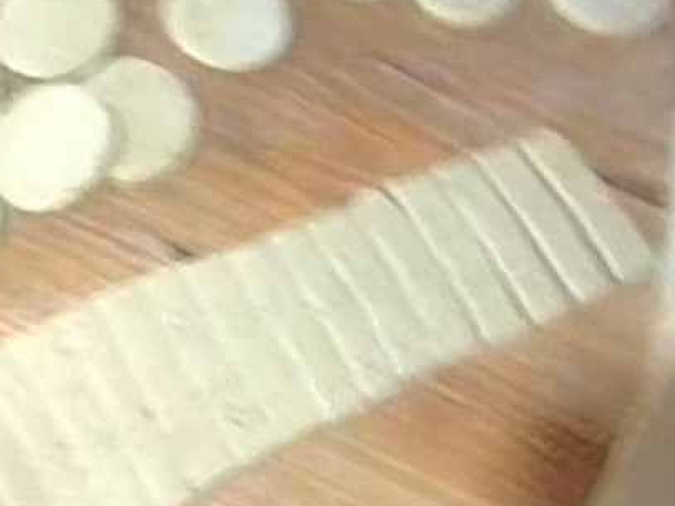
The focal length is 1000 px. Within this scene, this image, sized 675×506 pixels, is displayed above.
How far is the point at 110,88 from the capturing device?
0.578m

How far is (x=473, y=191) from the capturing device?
1.984ft

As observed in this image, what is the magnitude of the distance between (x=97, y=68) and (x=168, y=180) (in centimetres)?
8.4

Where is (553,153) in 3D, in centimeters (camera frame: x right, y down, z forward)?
(12.6, -6.1, 62.0)

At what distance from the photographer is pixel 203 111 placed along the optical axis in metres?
0.590

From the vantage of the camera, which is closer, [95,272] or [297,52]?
[95,272]

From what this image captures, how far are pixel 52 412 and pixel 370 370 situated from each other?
0.169 metres

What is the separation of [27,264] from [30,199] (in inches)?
1.46

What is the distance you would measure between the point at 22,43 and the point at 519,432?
1.180 feet

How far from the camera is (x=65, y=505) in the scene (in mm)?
492

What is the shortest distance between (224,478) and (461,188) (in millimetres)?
219

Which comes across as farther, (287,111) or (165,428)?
(287,111)

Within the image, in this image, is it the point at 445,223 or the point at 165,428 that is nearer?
the point at 165,428

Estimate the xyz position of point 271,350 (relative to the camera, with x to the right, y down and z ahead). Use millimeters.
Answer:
(-37, 52, 543)

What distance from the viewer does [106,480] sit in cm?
50.1

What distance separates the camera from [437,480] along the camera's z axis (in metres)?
0.543

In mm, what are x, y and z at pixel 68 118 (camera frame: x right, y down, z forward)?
(-154, -77, 556)

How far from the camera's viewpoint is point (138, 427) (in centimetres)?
51.1

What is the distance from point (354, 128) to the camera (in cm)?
61.3

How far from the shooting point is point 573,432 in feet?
1.855

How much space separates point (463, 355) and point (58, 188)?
0.790ft
